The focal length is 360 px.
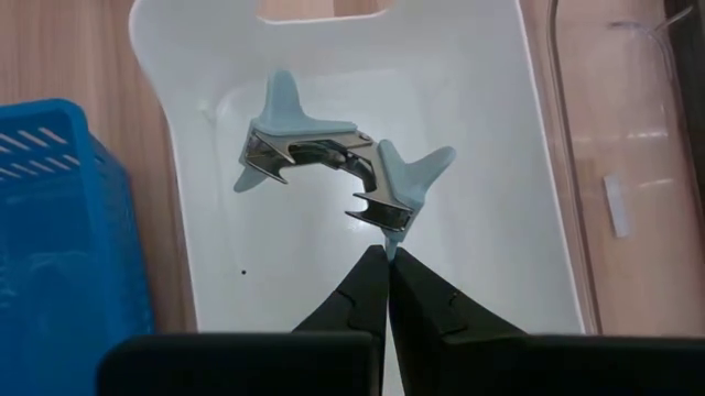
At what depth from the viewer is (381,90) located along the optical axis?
20.2 cm

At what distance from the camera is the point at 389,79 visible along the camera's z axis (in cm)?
20.3

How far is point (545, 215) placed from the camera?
0.204 metres

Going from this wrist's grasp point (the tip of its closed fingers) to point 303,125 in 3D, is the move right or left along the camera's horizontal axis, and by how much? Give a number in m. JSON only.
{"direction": "left", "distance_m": 0.026}

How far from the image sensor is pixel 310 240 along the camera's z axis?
190 millimetres

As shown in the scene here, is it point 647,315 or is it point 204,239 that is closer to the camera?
point 204,239

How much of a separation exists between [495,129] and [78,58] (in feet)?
0.721

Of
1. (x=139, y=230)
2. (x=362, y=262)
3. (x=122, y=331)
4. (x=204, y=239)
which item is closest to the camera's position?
(x=362, y=262)

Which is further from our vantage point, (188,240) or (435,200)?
(435,200)

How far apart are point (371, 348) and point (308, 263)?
0.515 feet

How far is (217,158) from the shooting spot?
7.36 inches

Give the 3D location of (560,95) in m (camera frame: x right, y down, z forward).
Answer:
(0.129, -0.066, 0.222)

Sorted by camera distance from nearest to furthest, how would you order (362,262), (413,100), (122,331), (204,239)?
1. (362,262)
2. (122,331)
3. (204,239)
4. (413,100)

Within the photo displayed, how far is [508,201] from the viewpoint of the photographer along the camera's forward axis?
201 millimetres

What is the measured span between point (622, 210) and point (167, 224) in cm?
26.6

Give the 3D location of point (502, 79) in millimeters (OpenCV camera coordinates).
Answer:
(66, -54, 158)

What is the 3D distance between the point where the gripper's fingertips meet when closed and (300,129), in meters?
0.048

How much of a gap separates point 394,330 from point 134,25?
12.2 centimetres

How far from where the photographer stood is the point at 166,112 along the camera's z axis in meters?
0.131

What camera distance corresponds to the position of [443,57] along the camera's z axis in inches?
7.37

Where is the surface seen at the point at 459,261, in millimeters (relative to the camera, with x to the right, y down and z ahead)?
(59, 34, 199)

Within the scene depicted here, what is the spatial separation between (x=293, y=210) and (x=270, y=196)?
1.4 centimetres

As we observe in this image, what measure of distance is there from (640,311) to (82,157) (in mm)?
300

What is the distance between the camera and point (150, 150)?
18.5 centimetres

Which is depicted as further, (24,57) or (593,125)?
(593,125)

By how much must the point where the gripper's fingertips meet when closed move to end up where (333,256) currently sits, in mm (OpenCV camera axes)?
(-22, 12, 82)

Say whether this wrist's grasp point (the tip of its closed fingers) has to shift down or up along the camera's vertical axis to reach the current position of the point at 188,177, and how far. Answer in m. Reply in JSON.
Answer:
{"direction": "up", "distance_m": 0.028}
